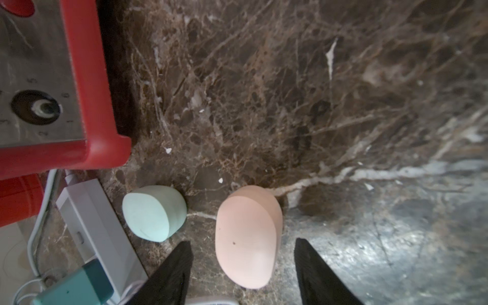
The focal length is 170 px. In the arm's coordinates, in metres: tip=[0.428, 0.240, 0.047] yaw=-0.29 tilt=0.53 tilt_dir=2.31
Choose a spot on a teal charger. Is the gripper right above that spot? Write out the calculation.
Teal charger: at (85, 288)
Where the gripper would land: (248, 243)
Gap right in the picture: about -0.158 m
Gap up in the picture: about -0.083 m
Picture right, in the arm's axes = (cos(yaw), sin(yaw)) = (cos(-0.29), sin(-0.29)) = (0.958, -0.286)
Picture up, in the arm's axes = (-sin(yaw), cos(yaw)) = (0.286, 0.958)
Move = gap right * picture right + gap up * picture up = -0.158 * (0.958, -0.286) + (-0.083) * (0.286, 0.958) = (-0.175, -0.034) m
Goal = tip + move = (0.428, 0.240) + (-0.175, -0.034) = (0.253, 0.206) m
Length of the move = sqrt((-0.175)^2 + (-0.034)^2) = 0.178 m
Lined up (within 0.02 m)? 0.178 >= 0.02, so no
